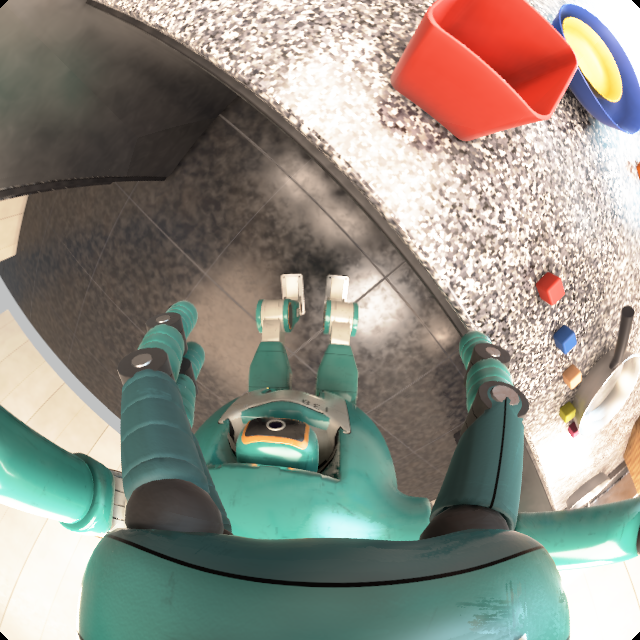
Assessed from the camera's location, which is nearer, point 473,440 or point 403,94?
point 473,440

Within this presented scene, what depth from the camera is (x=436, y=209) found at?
0.762 ft

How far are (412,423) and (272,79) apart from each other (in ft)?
5.872

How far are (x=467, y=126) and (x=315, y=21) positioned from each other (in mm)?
185

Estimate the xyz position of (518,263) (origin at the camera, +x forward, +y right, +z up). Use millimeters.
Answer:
(248, 229, 65)

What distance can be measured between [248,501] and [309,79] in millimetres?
423

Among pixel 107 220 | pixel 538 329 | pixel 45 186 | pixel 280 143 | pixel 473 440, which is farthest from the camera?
pixel 107 220

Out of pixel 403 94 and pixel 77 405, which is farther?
pixel 77 405

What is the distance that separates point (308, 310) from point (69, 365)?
2.138 metres

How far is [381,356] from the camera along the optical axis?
4.488ft

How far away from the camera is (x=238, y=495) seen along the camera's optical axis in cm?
23.7

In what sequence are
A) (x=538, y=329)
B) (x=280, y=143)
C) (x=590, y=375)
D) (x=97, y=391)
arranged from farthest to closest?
(x=97, y=391)
(x=280, y=143)
(x=590, y=375)
(x=538, y=329)

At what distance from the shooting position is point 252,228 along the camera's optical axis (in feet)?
3.636

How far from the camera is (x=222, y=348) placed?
138.5 centimetres

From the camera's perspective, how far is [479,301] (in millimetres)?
271

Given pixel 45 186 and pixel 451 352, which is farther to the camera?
pixel 451 352

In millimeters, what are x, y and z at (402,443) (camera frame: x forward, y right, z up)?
(1681, 574, -859)

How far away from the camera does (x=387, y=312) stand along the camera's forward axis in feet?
4.130

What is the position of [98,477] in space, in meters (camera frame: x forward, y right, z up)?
(0.199, -0.257, -0.183)

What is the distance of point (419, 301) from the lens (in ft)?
4.026

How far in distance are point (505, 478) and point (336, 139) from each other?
0.262 metres

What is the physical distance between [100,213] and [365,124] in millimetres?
1570

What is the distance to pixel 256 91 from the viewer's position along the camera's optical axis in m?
0.190
